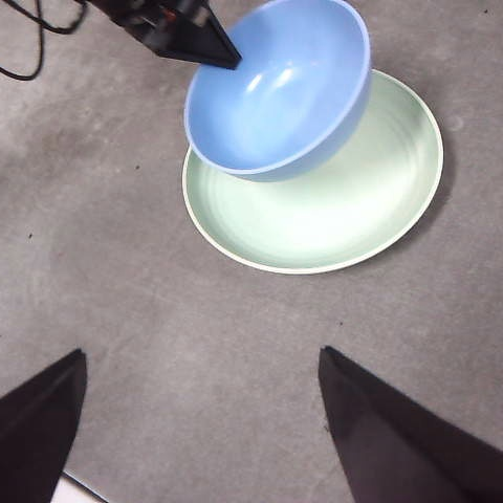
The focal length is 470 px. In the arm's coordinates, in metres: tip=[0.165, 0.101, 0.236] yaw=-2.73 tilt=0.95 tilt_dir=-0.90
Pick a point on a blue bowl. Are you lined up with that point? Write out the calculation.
Blue bowl: at (282, 88)
Spot straight below the gripper: (314, 462)
Error right in the image: about 0.012 m, after correcting for the viewing angle (in raw pixels, the point is left of the landing spot)
Error up in the image: about 0.274 m
Image right, in the arm's axes = (cos(yaw), sin(yaw)) = (cos(-2.73), sin(-2.73)) = (-0.916, -0.400)
Image up, in the arm's axes = (-sin(yaw), cos(yaw)) = (0.400, -0.916)
Move = error right * image right + error up * image up = 0.012 * (-0.916, -0.400) + 0.274 * (0.400, -0.916) = (0.099, -0.256) m
Goal = tip + move = (0.165, 0.101) + (0.099, -0.256) = (0.264, -0.155) m
Length of the move = sqrt(0.099^2 + (-0.256)^2) = 0.274 m
Lined up (within 0.02 m)? 0.274 >= 0.02, so no
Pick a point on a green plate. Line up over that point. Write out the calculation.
Green plate: at (329, 200)
Spot straight below the gripper: (314, 462)
Error right in the image: about 0.035 m
Error up in the image: about 0.191 m
Image right, in the arm's axes = (cos(yaw), sin(yaw)) = (cos(-2.73), sin(-2.73)) = (-0.916, -0.400)
Image up, in the arm's axes = (-sin(yaw), cos(yaw)) = (0.400, -0.916)
Move = error right * image right + error up * image up = 0.035 * (-0.916, -0.400) + 0.191 * (0.400, -0.916) = (0.044, -0.189) m
Goal = tip + move = (0.165, 0.101) + (0.044, -0.189) = (0.209, -0.088) m
Length of the move = sqrt(0.044^2 + (-0.189)^2) = 0.194 m
Lined up before moving (within 0.02 m)? 0.194 >= 0.02, so no
